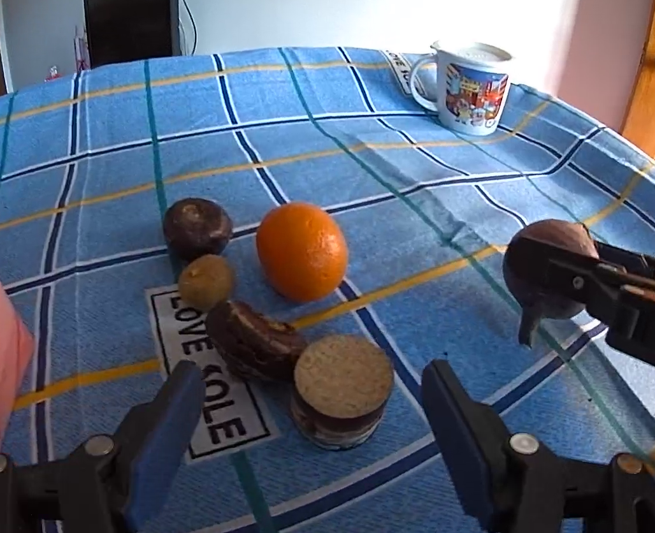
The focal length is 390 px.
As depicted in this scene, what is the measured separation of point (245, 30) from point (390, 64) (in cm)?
115.4

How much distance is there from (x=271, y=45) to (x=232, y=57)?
109.8cm

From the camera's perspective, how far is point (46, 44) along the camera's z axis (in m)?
2.08

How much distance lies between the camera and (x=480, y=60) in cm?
34.4

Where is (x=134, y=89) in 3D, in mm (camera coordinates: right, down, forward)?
(-192, -178, 328)

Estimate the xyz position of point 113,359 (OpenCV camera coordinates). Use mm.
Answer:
(-93, 41, 149)

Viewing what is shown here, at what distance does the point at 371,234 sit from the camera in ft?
0.77

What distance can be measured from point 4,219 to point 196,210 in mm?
173

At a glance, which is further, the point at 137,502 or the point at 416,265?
the point at 416,265

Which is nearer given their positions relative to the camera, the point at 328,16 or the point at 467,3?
the point at 467,3

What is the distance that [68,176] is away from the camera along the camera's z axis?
26.7 cm

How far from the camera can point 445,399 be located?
0.312ft

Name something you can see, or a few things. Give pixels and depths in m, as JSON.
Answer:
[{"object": "orange", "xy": [302, 250], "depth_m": 0.167}, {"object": "small brown fruit", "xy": [206, 282], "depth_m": 0.170}, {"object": "dark wrinkled fruit", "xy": [254, 341], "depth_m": 0.135}, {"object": "lidded printed mug", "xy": [470, 90], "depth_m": 0.370}, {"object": "dark round fruit", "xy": [197, 229], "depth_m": 0.197}]

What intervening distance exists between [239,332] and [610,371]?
185 millimetres

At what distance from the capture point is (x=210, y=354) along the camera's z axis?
6.33 inches

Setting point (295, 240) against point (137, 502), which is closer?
point (137, 502)

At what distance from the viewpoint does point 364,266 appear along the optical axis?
21.3 cm

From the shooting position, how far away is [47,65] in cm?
222.2
